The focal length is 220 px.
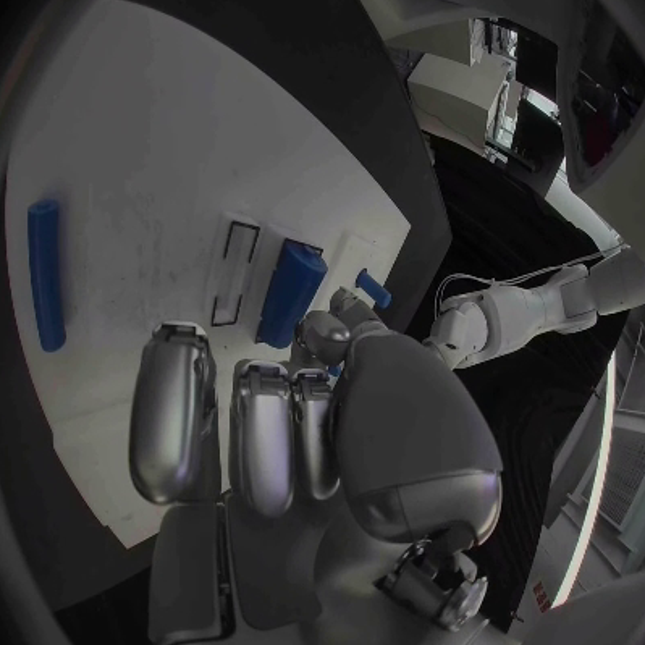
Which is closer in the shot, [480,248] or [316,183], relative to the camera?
[316,183]

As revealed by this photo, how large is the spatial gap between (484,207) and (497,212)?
87 mm

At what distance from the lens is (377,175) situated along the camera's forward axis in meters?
0.195

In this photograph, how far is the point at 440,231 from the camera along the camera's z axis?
0.457 m

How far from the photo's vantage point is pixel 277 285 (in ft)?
0.473

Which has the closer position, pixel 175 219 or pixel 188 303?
pixel 175 219

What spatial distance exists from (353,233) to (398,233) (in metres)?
0.113

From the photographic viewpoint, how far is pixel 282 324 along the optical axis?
15.2 cm

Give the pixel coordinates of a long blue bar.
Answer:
(44, 270)

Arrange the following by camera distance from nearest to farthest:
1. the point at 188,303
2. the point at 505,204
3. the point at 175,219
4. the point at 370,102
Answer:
the point at 175,219
the point at 188,303
the point at 370,102
the point at 505,204

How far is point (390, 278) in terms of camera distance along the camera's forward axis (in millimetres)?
346

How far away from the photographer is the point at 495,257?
3.544 feet

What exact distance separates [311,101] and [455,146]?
4.998 feet

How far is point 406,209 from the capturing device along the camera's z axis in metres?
0.274

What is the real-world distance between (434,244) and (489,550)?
42.13 inches

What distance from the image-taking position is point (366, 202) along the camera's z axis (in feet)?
0.662

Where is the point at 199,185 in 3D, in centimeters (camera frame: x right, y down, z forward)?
(-6.3, -5.7, 9.4)

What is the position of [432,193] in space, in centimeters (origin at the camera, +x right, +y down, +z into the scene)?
(18.2, -17.8, 31.6)
